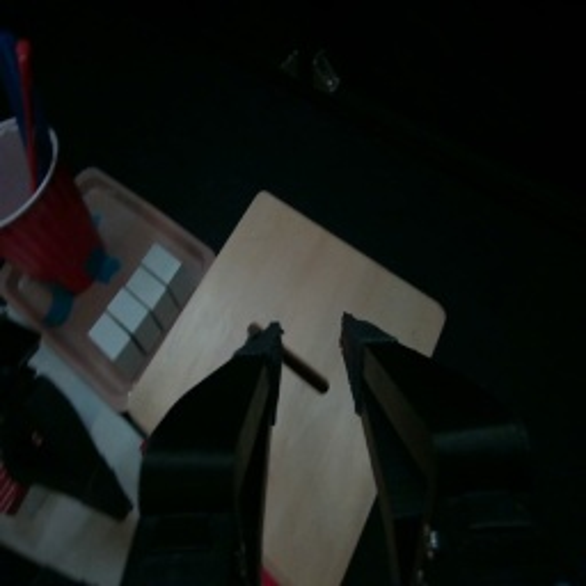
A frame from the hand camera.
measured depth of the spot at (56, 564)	0.29 metres
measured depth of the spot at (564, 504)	0.31 metres
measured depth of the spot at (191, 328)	0.24 metres
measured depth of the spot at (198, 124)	0.48 metres
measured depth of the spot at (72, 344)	0.36 metres
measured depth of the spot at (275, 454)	0.20 metres
